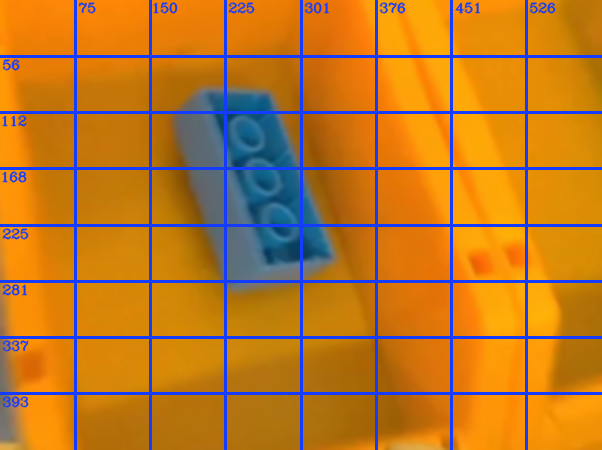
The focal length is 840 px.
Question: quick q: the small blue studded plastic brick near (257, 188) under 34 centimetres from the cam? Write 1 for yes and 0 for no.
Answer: 1

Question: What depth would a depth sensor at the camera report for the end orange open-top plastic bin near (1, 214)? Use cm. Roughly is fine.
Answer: 20 centimetres

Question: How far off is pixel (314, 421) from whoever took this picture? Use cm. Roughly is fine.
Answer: 27 centimetres

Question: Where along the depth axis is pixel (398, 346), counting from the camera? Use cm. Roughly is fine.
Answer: 27 centimetres

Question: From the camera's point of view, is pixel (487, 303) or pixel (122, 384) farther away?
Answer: pixel (122, 384)

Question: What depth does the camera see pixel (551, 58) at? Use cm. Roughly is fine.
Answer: 34 centimetres

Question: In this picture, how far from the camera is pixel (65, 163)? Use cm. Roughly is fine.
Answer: 28 centimetres

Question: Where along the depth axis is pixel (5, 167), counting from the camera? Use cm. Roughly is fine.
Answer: 20 centimetres

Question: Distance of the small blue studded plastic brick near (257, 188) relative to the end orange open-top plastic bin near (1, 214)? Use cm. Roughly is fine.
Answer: 8 centimetres

